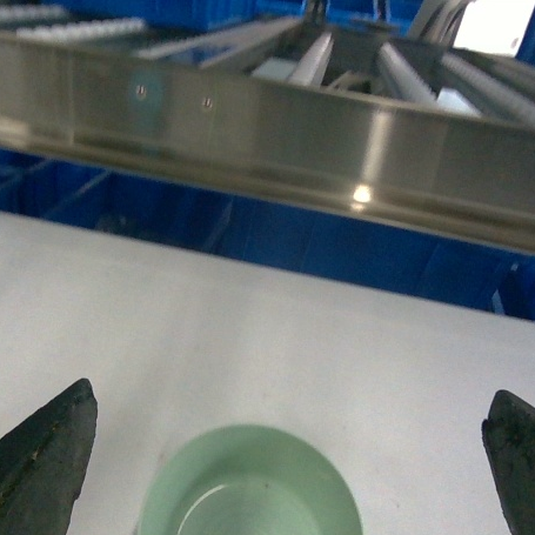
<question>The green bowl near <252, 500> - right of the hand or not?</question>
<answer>No.</answer>
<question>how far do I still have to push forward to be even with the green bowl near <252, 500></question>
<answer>11.7 cm forward.</answer>
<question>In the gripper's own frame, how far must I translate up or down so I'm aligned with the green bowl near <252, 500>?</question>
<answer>19.8 cm down.</answer>
